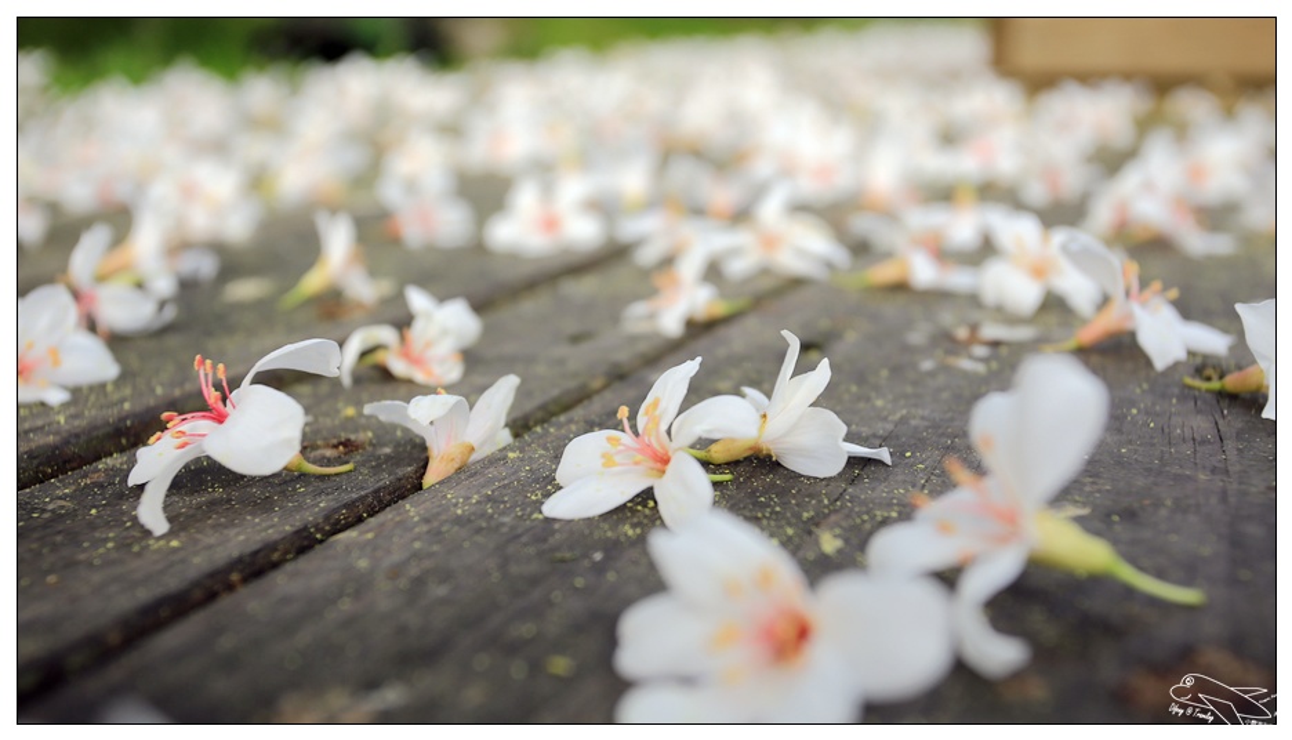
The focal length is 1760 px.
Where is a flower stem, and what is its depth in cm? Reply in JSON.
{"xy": [1156, 586], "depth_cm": 23.3}
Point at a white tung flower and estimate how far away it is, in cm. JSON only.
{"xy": [772, 635], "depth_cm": 22.7}
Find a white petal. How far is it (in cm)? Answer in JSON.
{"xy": [721, 562], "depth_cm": 22.7}
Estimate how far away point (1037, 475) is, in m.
0.229
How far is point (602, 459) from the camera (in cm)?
27.5
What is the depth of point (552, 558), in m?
0.254
